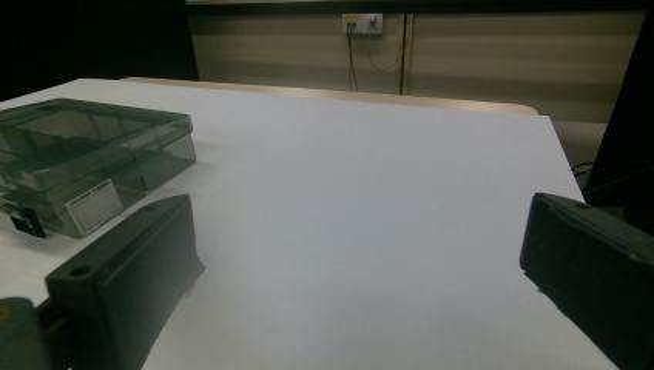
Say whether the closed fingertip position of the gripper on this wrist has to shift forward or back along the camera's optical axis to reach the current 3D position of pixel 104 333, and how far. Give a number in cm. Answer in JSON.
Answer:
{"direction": "back", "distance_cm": 5.5}

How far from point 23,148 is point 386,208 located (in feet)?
1.158

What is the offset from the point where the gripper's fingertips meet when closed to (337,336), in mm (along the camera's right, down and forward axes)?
(-4, 68, 51)

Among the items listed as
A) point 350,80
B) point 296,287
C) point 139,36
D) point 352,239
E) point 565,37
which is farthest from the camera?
point 350,80

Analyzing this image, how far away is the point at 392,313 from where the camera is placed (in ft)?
0.564

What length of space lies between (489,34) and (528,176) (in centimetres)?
133.2

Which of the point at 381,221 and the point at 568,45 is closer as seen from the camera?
the point at 381,221

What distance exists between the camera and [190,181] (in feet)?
0.984

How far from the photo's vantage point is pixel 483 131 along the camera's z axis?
353 mm

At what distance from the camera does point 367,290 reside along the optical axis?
18.5cm

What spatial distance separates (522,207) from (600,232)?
0.631 feet

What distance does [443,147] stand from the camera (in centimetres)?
32.6

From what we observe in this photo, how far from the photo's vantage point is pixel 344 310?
17.5cm

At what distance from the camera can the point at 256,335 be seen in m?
0.166

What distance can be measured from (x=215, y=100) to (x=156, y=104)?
0.086m

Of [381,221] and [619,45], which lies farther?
[619,45]

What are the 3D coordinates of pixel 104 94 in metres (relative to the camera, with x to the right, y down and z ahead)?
(-0.365, -0.147, 0.546)

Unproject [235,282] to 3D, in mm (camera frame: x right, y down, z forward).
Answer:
(-53, 58, 195)

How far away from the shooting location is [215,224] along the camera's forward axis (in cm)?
24.6

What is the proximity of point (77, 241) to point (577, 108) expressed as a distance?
1.703 meters

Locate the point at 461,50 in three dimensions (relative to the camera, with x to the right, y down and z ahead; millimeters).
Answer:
(575, -570, 1415)

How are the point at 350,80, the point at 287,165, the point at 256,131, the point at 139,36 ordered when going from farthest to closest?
the point at 350,80
the point at 139,36
the point at 256,131
the point at 287,165

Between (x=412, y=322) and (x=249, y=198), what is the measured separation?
16.0cm

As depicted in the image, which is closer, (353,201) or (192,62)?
(353,201)

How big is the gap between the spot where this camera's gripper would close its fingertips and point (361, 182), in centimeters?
16.9

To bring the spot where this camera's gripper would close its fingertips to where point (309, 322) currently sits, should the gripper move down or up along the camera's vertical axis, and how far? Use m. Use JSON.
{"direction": "down", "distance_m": 0.064}

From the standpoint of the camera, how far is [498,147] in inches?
12.56
